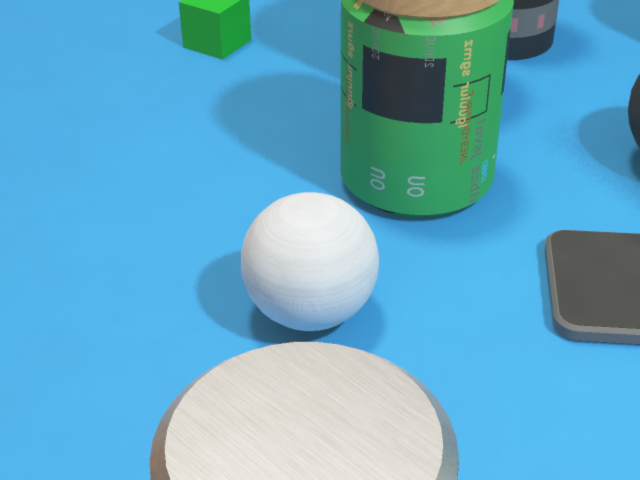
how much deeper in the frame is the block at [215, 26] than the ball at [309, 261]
Around 21.4 cm.
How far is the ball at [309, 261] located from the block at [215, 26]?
Around 25.9 cm.
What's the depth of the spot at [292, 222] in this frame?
Around 41.2 cm.
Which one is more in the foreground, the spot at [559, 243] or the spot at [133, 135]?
The spot at [559, 243].
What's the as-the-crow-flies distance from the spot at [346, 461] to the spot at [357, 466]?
Around 0.3 cm.
